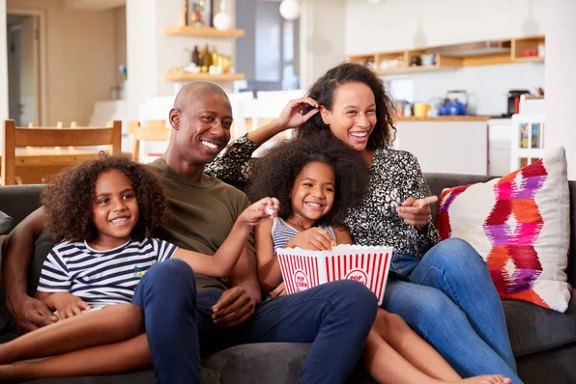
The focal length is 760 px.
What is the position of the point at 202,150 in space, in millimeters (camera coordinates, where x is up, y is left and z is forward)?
(119, 243, 2164)

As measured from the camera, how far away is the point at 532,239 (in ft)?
8.00

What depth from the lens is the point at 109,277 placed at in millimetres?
1877

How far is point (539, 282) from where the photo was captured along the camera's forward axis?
2.38 metres

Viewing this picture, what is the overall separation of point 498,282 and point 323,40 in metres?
7.42

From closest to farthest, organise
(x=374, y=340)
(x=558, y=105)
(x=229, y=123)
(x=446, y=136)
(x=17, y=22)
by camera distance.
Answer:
1. (x=374, y=340)
2. (x=229, y=123)
3. (x=558, y=105)
4. (x=446, y=136)
5. (x=17, y=22)

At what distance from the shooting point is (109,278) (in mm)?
1875

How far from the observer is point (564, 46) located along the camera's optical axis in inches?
165

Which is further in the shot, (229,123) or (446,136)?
(446,136)

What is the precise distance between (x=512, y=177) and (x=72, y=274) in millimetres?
1473

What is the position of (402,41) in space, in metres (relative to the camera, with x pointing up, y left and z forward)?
(1.77, -1.34, 8.94)

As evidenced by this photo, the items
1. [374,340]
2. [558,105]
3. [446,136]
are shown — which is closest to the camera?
[374,340]

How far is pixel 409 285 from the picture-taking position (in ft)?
6.81

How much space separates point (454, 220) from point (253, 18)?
8.60m

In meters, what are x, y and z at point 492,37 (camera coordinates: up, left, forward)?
(1.60, -2.11, 7.87)

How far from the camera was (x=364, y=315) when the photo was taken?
1719 mm

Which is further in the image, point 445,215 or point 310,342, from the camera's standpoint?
point 445,215

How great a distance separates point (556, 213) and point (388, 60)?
7028 millimetres

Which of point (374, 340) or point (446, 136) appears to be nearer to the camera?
point (374, 340)

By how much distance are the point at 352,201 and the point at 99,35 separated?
896 centimetres

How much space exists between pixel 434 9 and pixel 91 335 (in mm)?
7567

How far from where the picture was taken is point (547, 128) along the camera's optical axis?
171 inches

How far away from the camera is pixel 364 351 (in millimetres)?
1838
